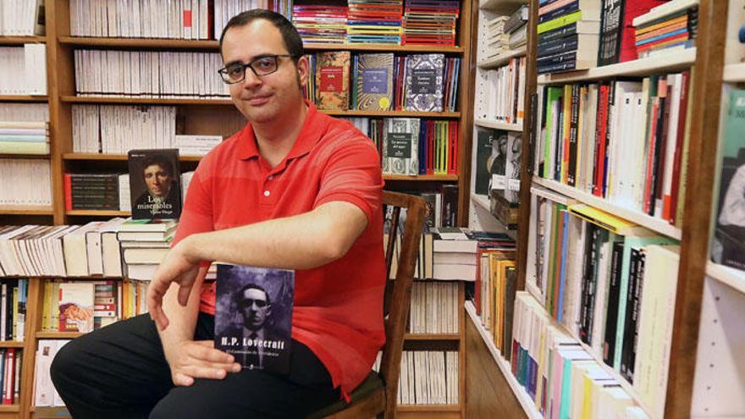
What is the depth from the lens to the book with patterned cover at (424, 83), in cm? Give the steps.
Edge pixels: (424, 54), (424, 111)
True span parallel to the image plane ≈ 25.9 cm
Span in the image = 111 - 54 = 57 px
Focal length ≈ 610 px
Depth = focal length * true span / span in the image = 610 * 25.9 / 57 = 277.2 cm
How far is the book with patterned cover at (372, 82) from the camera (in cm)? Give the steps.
Edge pixels: (375, 53), (375, 111)
True span parallel to the image plane ≈ 25.8 cm
Span in the image = 111 - 53 = 58 px
Depth = focal length * true span / span in the image = 610 * 25.8 / 58 = 271.3 cm
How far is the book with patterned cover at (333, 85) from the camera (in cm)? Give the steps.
Edge pixels: (333, 51), (333, 111)
True span parallel to the image plane ≈ 26.6 cm
Span in the image = 111 - 51 = 60 px
Depth = focal length * true span / span in the image = 610 * 26.6 / 60 = 270.4 cm
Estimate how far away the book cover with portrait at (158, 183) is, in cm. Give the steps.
Edge pixels: (155, 148), (155, 219)
True span parallel to the image plane ≈ 29.7 cm
Span in the image = 219 - 148 = 71 px
Depth = focal length * true span / span in the image = 610 * 29.7 / 71 = 255.2 cm
